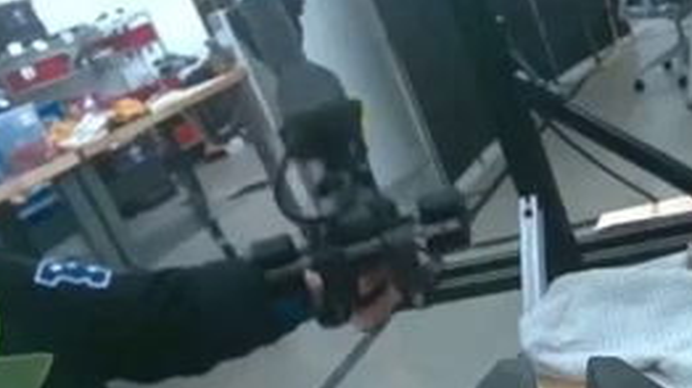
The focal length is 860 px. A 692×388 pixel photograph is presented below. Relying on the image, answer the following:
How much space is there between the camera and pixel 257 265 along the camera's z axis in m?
0.754

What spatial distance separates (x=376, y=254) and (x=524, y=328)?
222 millimetres

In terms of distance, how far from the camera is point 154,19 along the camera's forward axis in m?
5.082

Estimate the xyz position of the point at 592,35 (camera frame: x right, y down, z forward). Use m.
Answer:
(1.527, -0.980, 5.201)

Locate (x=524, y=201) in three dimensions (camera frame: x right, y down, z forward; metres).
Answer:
(0.192, 0.008, 0.908)

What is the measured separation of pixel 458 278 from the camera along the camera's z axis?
1.031 m

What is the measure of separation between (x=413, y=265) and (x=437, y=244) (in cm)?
3.8

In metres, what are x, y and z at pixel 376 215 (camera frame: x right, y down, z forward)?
(0.024, 0.016, 0.640)

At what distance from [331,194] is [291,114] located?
0.068 m

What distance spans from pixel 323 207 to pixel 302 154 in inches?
1.70

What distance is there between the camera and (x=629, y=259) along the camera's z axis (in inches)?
34.88

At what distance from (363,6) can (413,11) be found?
911mm

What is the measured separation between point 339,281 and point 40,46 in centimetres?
443.7

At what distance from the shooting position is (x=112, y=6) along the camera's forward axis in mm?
4993

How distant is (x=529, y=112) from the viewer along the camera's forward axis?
87.9 cm

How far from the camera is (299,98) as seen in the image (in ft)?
2.209

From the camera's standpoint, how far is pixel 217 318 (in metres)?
0.764

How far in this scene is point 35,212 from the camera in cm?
392.8
